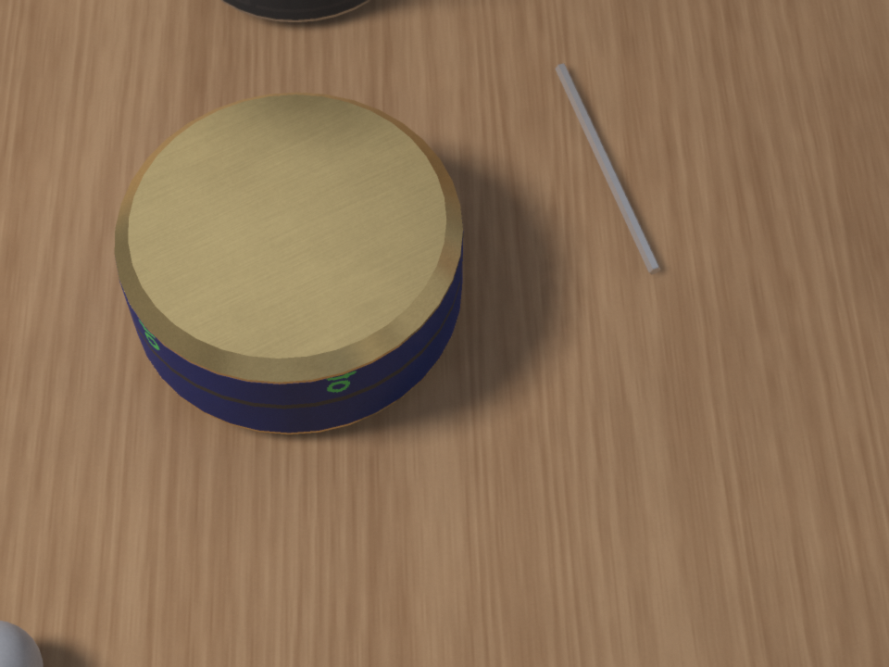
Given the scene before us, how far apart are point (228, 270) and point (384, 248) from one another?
0.123 feet

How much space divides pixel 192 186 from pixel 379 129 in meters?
0.049

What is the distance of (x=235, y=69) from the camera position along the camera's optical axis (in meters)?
0.442

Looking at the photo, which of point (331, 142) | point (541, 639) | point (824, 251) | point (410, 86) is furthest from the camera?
point (410, 86)

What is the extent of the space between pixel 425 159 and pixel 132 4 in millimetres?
125

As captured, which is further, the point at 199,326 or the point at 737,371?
the point at 737,371

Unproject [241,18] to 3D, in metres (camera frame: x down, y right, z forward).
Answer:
(-0.092, -0.059, 0.452)

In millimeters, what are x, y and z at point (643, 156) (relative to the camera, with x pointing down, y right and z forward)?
(-49, 55, 427)

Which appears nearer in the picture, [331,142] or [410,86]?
[331,142]

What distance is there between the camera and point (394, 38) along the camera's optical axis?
448 millimetres

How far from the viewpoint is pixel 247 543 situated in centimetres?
36.9

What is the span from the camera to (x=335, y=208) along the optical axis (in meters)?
0.375

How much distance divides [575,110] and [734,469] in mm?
115

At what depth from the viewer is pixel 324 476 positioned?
37.8 cm

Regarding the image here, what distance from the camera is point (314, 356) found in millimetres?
355

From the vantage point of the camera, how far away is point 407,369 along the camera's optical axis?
1.229ft

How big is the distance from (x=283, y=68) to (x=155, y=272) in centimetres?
10.1

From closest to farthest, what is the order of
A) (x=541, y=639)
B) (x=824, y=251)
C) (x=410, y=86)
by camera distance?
(x=541, y=639) → (x=824, y=251) → (x=410, y=86)

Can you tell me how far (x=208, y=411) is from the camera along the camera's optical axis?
380 millimetres

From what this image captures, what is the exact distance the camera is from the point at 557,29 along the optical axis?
450 mm

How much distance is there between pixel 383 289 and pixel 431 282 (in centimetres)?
1.1

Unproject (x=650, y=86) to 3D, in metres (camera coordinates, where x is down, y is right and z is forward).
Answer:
(-0.070, 0.059, 0.439)

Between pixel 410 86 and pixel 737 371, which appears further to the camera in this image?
pixel 410 86
